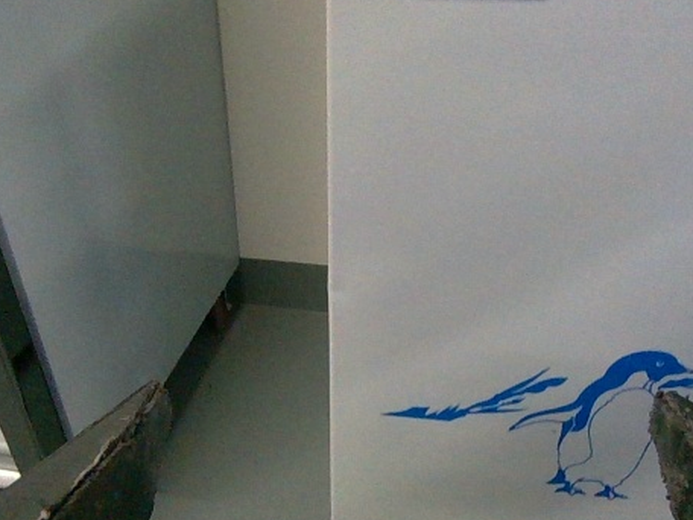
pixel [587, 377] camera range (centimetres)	32
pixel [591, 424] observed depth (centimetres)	34
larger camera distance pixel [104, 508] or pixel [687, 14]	pixel [687, 14]
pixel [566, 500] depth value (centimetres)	37
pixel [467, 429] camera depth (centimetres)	35
